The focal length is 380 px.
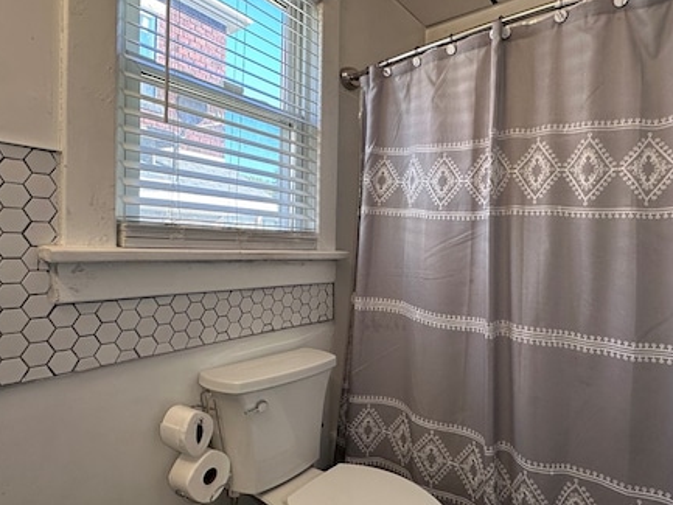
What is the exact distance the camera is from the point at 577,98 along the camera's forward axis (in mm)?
1021

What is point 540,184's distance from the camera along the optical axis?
1.08 meters

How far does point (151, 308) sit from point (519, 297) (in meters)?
1.02

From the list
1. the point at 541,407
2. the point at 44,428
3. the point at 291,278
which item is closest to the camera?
the point at 44,428

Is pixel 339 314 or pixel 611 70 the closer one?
pixel 611 70

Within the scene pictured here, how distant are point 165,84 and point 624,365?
54.3 inches

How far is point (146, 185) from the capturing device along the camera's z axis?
3.29 feet

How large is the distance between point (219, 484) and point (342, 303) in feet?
2.43

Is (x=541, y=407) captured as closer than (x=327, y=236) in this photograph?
Yes

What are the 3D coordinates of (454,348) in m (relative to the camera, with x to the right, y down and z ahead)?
(0.40, 0.32, 1.24)

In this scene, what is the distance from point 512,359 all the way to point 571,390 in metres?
0.17

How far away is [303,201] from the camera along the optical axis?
141 centimetres

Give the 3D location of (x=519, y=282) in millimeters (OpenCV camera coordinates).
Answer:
(558, 89, 1117)

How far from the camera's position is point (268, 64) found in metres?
1.28

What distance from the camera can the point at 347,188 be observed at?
1.57m

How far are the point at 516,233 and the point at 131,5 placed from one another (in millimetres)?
1193

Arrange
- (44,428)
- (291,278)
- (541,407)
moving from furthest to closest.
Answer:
(291,278), (541,407), (44,428)

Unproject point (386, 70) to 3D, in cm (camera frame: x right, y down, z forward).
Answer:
(20, -69, 143)

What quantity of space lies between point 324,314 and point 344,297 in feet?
0.41

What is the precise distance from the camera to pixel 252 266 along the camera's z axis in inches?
47.5

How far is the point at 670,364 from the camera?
884 mm

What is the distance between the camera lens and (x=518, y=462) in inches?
43.0
